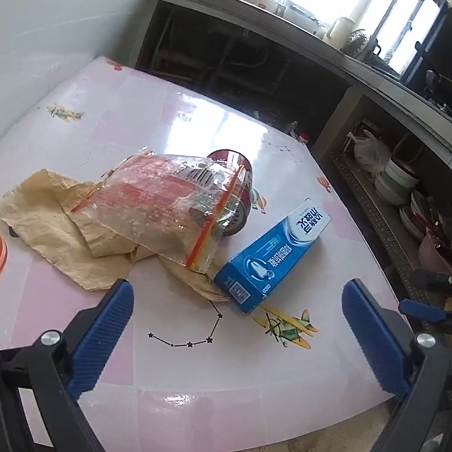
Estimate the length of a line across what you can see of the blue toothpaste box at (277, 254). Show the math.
True span ≈ 4.4 cm
Opposite edges: (260, 237), (291, 268)
Span in the image = √((291 − 260)² + (268 − 237)²) = 44 px
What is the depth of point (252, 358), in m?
0.20
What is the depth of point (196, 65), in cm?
140.8
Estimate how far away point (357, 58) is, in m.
1.32
